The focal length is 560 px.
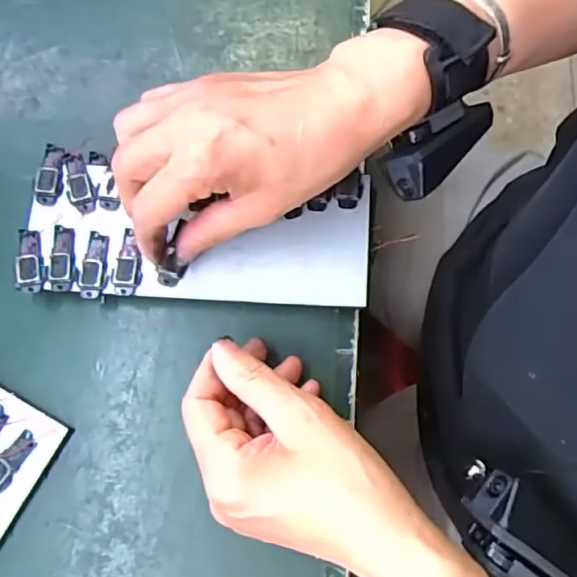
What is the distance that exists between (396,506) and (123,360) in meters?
0.176

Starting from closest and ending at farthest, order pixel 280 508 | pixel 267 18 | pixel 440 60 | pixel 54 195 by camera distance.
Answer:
pixel 280 508 < pixel 440 60 < pixel 54 195 < pixel 267 18

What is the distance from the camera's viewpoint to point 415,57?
0.872 feet

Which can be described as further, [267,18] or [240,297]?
[267,18]

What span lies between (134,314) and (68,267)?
4.6 cm

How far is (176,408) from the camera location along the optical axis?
32.3 centimetres

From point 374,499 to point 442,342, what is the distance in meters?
0.205

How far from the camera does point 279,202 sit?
0.280 meters

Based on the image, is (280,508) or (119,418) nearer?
(280,508)

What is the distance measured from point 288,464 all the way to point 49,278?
0.590 ft

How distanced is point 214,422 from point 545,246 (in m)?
0.170

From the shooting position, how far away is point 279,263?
32.7cm

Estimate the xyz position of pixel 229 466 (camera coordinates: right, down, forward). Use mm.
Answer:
(-26, 78, 245)

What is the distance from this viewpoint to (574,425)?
0.740ft

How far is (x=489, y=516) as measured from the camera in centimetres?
26.0

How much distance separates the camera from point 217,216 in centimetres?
29.2

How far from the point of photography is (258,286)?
0.324 meters

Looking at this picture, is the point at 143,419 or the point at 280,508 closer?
the point at 280,508

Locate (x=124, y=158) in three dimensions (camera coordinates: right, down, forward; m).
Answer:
(-0.083, -0.066, 0.284)

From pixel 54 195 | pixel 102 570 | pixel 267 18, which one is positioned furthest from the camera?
pixel 267 18

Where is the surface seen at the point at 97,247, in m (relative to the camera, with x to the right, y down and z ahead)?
(-0.112, -0.024, 0.329)

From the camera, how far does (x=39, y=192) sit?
33.7 cm

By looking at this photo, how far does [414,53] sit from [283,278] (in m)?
0.136
